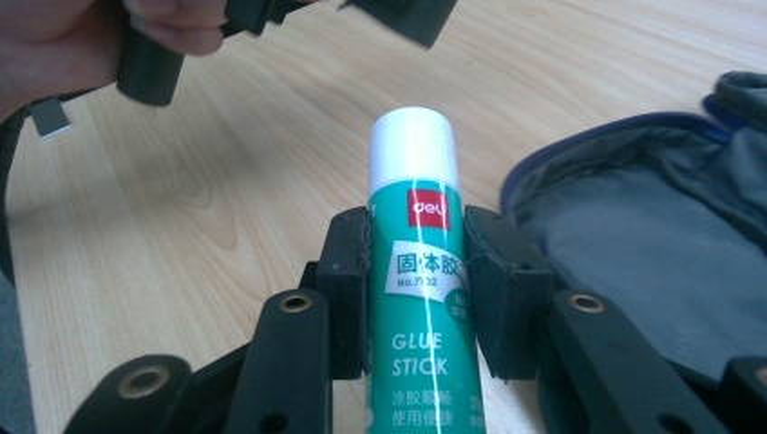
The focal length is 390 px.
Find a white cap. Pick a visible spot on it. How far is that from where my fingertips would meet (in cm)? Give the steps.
Where the fingertips would meet: pixel (413, 239), depth ~ 11.2 cm
White cap: pixel (411, 138), depth ~ 11.1 cm
Ahead = object depth - fingertip depth = 11.1 - 11.2 = -0.1 cm
Right of the fingertips ~ -0.1 cm
Down from the fingertips ~ -2.9 cm
Total distance = sqrt(ahead**2 + right**2 + down**2) = sqrt((-0.1)**2 + (-0.1)**2 + (-2.9)**2) = 2.9 cm
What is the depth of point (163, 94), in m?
0.186
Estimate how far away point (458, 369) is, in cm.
7.5
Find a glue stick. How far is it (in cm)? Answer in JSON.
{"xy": [424, 393], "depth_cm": 7.2}
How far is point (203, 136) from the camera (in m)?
0.263
